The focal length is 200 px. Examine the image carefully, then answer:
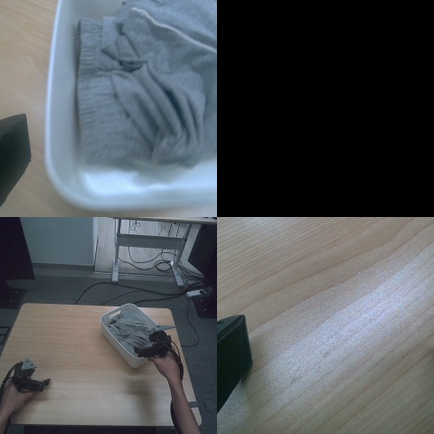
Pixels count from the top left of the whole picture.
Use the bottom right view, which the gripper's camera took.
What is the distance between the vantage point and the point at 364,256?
0.396 feet

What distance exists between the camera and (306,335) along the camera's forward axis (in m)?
0.102

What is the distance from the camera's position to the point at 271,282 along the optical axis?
0.115 meters

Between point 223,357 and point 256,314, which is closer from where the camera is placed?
point 223,357

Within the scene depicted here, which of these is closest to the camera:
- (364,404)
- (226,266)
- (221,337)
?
(221,337)

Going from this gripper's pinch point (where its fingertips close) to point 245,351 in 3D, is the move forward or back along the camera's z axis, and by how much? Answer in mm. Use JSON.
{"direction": "back", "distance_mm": 28}

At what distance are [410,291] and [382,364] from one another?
0.152ft

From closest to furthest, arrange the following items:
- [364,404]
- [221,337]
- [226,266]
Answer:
1. [221,337]
2. [364,404]
3. [226,266]

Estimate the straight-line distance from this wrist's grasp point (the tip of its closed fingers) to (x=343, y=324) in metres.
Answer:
0.009

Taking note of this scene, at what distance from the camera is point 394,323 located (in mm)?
103

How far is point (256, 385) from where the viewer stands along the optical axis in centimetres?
9.4

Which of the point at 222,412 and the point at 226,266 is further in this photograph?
the point at 226,266

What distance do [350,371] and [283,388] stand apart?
3.3 centimetres

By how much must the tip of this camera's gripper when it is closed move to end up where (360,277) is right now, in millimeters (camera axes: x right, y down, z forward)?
(6, -30, 4)

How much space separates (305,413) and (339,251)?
9.4 centimetres

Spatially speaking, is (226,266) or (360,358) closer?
(360,358)

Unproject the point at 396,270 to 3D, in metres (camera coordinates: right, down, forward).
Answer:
(0.043, -0.033, 0.116)

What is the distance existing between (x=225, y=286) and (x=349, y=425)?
0.099m

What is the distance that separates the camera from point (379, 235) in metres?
0.127

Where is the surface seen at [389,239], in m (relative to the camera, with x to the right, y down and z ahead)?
(0.042, -0.056, 0.125)

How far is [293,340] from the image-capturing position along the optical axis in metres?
0.101

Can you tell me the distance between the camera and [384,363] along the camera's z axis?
95 millimetres

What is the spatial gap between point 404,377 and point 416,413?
0.016m

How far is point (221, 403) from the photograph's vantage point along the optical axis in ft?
0.228

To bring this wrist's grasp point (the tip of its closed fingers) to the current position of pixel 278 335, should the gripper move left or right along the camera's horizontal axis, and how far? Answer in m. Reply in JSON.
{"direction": "left", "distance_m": 0.039}

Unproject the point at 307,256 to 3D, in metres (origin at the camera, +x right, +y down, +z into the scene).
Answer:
(-0.011, -0.043, 0.122)
